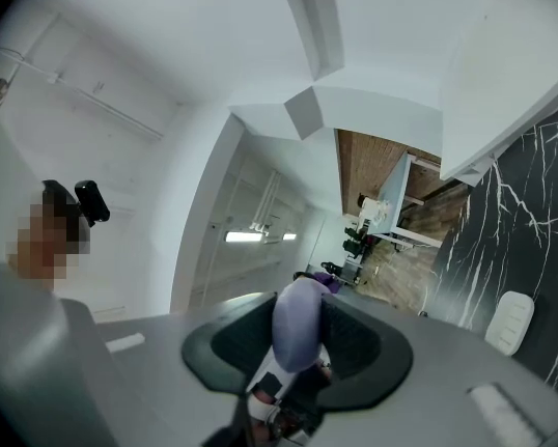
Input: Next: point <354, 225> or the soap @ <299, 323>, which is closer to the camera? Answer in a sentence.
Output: Weighing point <354, 225> against the soap @ <299, 323> for camera distance, the nearer is the soap @ <299, 323>.
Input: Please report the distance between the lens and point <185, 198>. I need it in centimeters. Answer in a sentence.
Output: The z-distance from the camera to point <185, 198> is 114.5 centimeters.
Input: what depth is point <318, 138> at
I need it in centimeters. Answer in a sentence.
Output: The camera sees point <318, 138> at a depth of 136.7 centimeters.
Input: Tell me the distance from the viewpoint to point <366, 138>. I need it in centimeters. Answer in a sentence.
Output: The distance from the camera to point <366, 138> is 120.8 centimeters.
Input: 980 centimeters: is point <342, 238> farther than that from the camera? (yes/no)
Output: no
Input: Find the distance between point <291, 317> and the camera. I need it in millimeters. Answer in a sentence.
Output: The distance between the lens and point <291, 317> is 84 millimeters.
